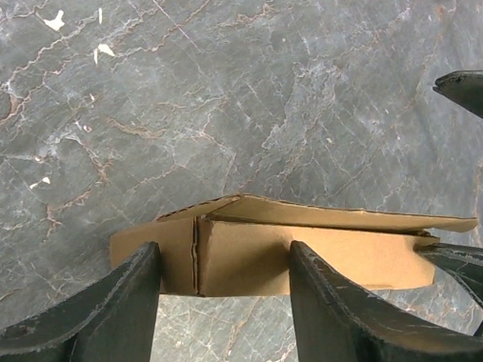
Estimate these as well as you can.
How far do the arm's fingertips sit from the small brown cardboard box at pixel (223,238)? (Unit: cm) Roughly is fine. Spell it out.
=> two centimetres
